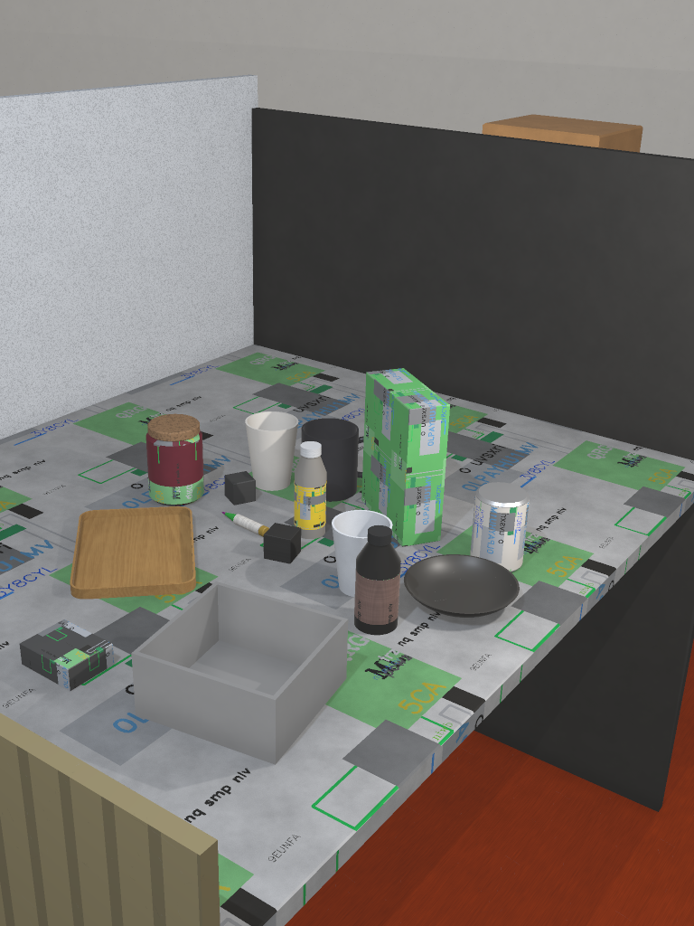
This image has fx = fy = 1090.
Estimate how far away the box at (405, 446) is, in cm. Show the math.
Real size ≈ 25.5 cm
Endpoints: (402, 546), (408, 373)
Size in pixels = √((408 - 402)² + (546 - 373)²) = 173 px
Distance from the camera = focal length · real size / size in pixels = 1090 · 25.5 / 173 = 160.7 cm
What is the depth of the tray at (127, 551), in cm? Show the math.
Real size ≈ 16.5 cm
Endpoints: (74, 555), (193, 548)
Size in pixels = √((193 - 74)² + (555 - 548)²) = 119 px
Distance from the camera = focal length · real size / size in pixels = 1090 · 16.5 / 119 = 151.1 cm
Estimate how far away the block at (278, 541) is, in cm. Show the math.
Real size ≈ 5.3 cm
Endpoints: (264, 539), (300, 546)
Size in pixels = √((300 - 264)² + (546 - 539)²) = 37 px
Distance from the camera = focal length · real size / size in pixels = 1090 · 5.3 / 37 = 156.1 cm
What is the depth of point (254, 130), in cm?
220.4
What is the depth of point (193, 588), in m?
1.45
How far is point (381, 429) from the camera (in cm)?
158.9
